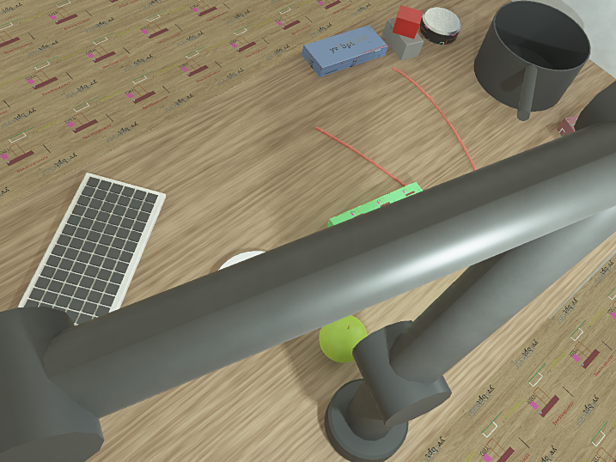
what depth is the point at <523, 300> at
Give it in feet. Return JSON.
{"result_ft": 2.2}

Give the depth of the point at <354, 440> relative to the camera. Give it in feet. Return JSON.
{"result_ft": 3.1}

From this vantage point, how far off is the block at <401, 42> (feet)? Return JSON.
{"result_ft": 4.6}

I need to know if the pot at <536, 45> is closer than 9 feet to the camera. Return JSON.
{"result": true}

Which one's nearer, the point at <253, 434> or the point at <358, 44>? Return JSON.
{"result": "point at <253, 434>"}

Which sits in front relative to the camera, the box at <344, 51> or the point at <125, 18>? Return JSON.
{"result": "box at <344, 51>"}

Judging from the image, how far is the pot at <536, 45> from the block at <401, 42> (feet)? Return JSON.
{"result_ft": 1.0}

